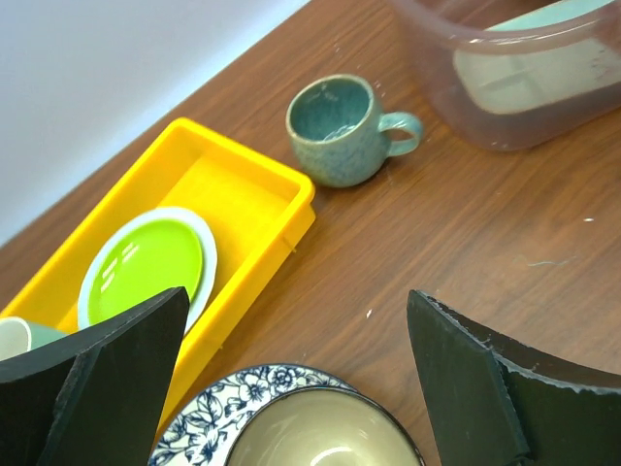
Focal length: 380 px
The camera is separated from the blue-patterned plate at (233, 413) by 31.0 cm.
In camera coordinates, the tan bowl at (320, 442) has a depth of 25.5 cm.
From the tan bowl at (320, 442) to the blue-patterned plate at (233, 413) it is 9.0 cm.
